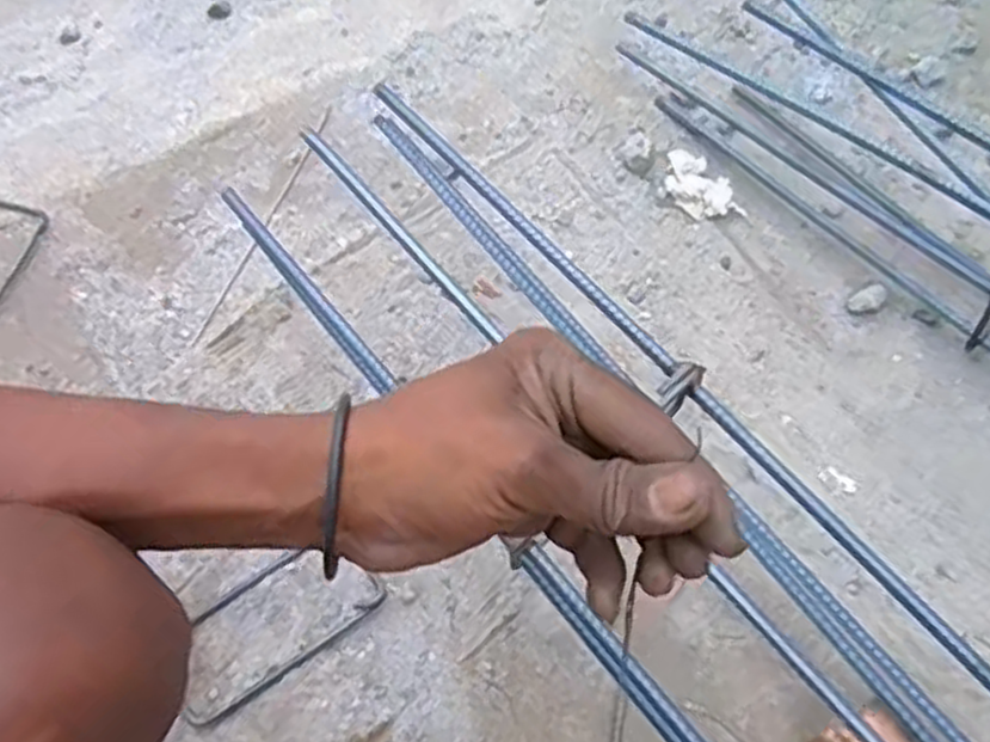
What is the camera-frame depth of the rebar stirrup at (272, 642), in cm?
60.8
